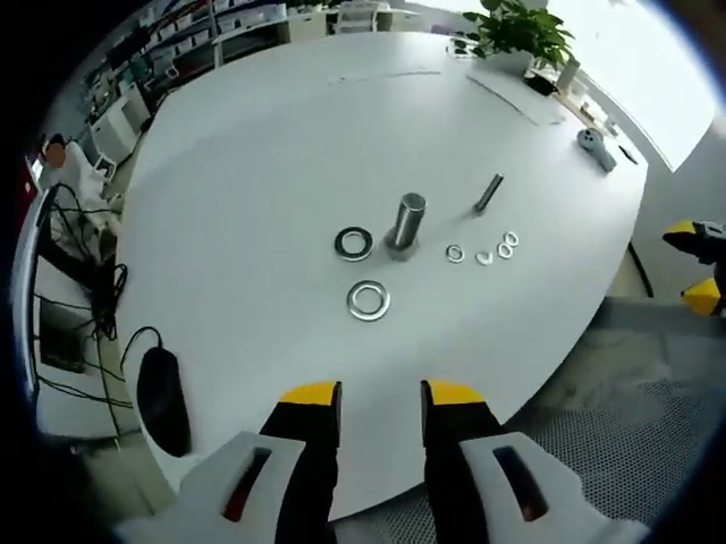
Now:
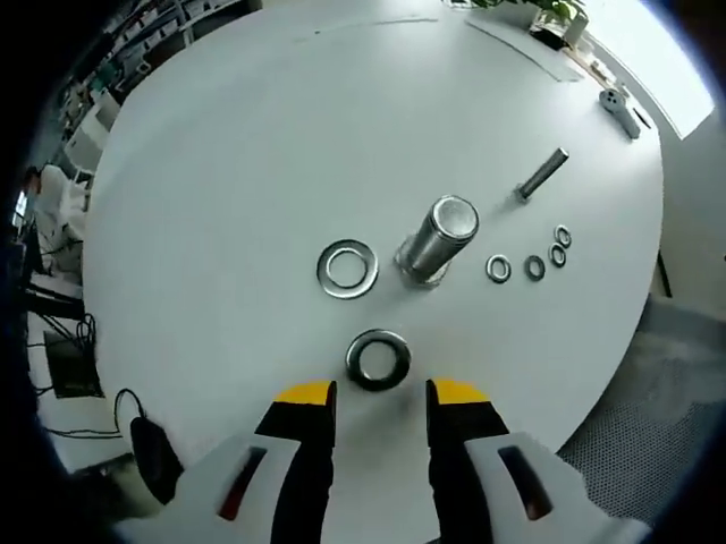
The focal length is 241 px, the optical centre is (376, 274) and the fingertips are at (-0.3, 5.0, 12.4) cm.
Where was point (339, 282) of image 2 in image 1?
[348, 251]
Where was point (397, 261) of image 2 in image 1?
[387, 239]
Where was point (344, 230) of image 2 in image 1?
[354, 221]
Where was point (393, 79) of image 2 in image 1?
[397, 123]
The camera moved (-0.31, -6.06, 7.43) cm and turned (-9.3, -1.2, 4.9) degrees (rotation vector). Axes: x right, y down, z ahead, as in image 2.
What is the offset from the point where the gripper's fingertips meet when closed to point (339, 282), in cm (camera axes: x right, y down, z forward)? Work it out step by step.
In image 1: (348, 251)
Lens distortion: small
With the camera's turn undone = (348, 251) rotated by (9.3, 1.2, -4.9) degrees = (349, 213)
Shift in y = 213 - 282 = -69 px
Pixels from centre = 213 - 274 = -61 px
Depth = (focal length × move down - pixels from centre × move ahead) / shift = (241 × (-6.06) - (-61) × 7.43) / (-69) = (-1460.46 - (-453.23)) / (-69) = -1007.23 / (-69) = 14.6 cm
Right of the camera = (x - centre x) × depth / focal length = (339 - 376) × 14.6 / 241 = -2.2 cm
Down from the camera = (y - centre y) × depth / focal length = (282 - 274) × 14.6 / 241 = 0.5 cm
From the fingertips = (right, down, depth) - fingertips = (-2.2, 0.5, 14.6) - (-0.3, 5.0, 12.4) = (-1.9, -4.5, 2.2) cm
Would closing now pinch that exact spot? no
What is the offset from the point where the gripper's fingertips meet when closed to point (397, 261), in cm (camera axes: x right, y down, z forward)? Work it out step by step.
In image 1: (387, 239)
Lens distortion: small
With the camera's turn undone = (387, 239) rotated by (9.3, 1.2, -4.9) degrees = (388, 197)
Shift in y = 197 - 261 = -64 px
Pixels from centre = 197 - 274 = -77 px
Depth = (focal length × move down - pixels from centre × move ahead) / shift = (241 × (-6.06) - (-77) × 7.43) / (-64) = (-1460.46 - (-572.11)) / (-64) = -888.35 / (-64) = 13.9 cm
Right of the camera = (x - centre x) × depth / focal length = (397 - 376) × 13.9 / 241 = 1.2 cm
Down from the camera = (y - centre y) × depth / focal length = (261 - 274) × 13.9 / 241 = -0.7 cm
From the fingertips = (right, down, depth) - fingertips = (1.2, -0.7, 13.9) - (-0.3, 5.0, 12.4) = (1.5, -5.7, 1.5) cm
Would closing now pinch that exact spot? no
